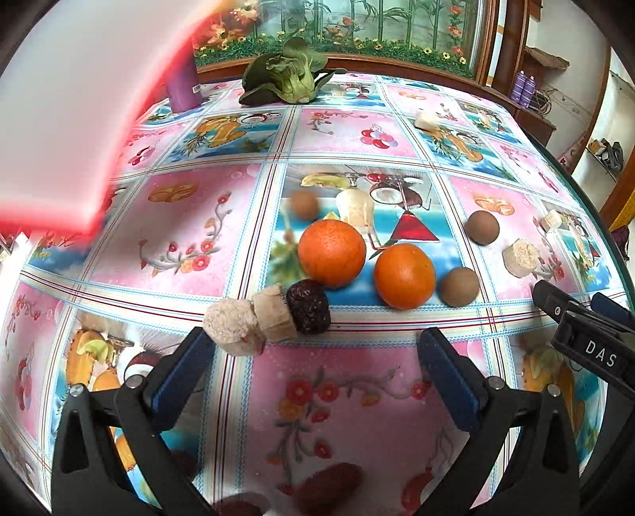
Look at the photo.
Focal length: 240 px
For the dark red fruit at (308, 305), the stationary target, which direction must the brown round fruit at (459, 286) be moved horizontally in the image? Left
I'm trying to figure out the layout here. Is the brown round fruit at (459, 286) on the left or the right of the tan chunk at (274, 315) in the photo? Right
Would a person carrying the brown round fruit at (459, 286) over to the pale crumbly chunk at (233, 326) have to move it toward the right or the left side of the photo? Left
